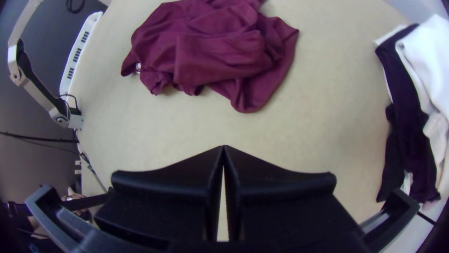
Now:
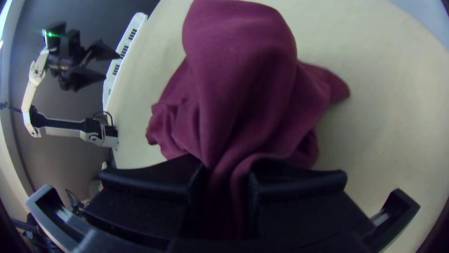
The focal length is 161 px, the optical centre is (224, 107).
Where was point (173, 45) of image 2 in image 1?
[132, 17]
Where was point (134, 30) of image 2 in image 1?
[87, 33]
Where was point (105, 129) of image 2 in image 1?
[70, 110]
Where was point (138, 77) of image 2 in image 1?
[101, 53]
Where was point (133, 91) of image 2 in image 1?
[95, 66]
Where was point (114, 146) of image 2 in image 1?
[79, 126]
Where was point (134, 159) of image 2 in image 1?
[101, 117]
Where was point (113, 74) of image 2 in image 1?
[68, 78]
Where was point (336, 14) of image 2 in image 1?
out of view
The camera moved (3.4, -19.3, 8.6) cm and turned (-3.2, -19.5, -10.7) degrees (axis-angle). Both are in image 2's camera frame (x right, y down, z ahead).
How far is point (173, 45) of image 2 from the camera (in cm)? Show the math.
In image 1: (132, 17)
Lens distortion: too large to triangulate
Depth by eye ≈ 35.1 cm
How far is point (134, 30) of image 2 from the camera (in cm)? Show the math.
In image 1: (87, 33)
Lens distortion: too large to triangulate
Depth by eye ≈ 85.2 cm
